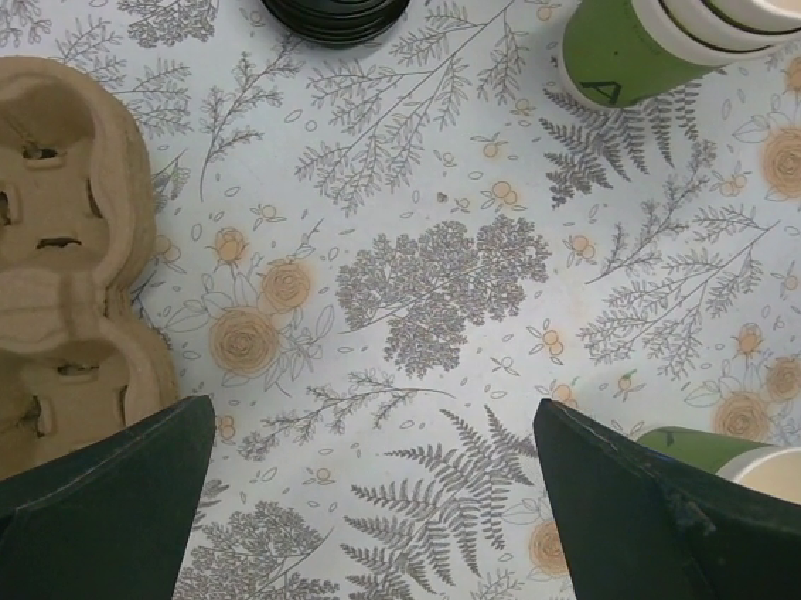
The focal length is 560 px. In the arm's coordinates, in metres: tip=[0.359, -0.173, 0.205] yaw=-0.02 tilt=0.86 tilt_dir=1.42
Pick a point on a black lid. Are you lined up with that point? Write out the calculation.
Black lid: at (329, 21)
Going straight down, the gripper lands at: (334, 365)
Offset right in the picture ≈ -0.006 m
Offset up in the picture ≈ 0.182 m
Picture right, in the arm's axes = (cos(yaw), sin(yaw)) = (cos(-0.02), sin(-0.02)) = (1.000, -0.020)
Picture up, in the arm's axes = (-sin(yaw), cos(yaw)) = (0.020, 1.000)
Move = offset right · picture right + offset up · picture up = -0.006 · (1.000, -0.020) + 0.182 · (0.020, 1.000) = (-0.002, 0.182) m
Target = tip + move = (0.359, -0.173) + (-0.002, 0.182) = (0.357, 0.009) m
Distance to move = √((-0.002)² + 0.182²) = 0.182 m
Lined up (within 0.02 m)? 0.182 ≥ 0.02, so no
